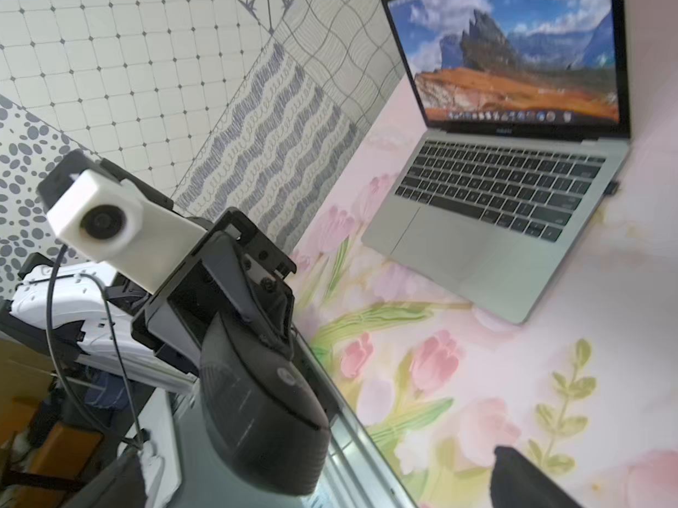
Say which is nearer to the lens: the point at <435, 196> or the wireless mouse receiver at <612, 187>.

wireless mouse receiver at <612, 187>

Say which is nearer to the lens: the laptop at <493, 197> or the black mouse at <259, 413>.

black mouse

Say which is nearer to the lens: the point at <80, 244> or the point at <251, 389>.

point at <251, 389>

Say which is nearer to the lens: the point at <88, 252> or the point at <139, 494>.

point at <139, 494>

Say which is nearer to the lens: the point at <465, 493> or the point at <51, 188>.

point at <51, 188>

